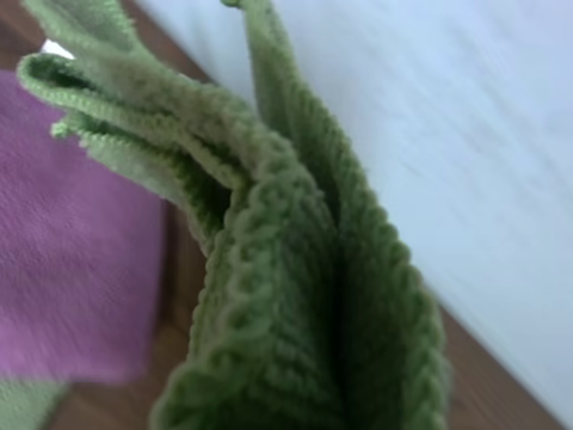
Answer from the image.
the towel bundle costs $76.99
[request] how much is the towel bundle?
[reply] the towel bundle costs $76.99.
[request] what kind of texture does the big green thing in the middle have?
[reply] ribbed and knitted-looking
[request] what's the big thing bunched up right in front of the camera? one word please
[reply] cloth
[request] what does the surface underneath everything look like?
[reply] brown wood
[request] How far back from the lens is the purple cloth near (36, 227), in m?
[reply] About 0.175 m.
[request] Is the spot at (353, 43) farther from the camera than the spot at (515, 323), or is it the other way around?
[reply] The spot at (515, 323) is further.
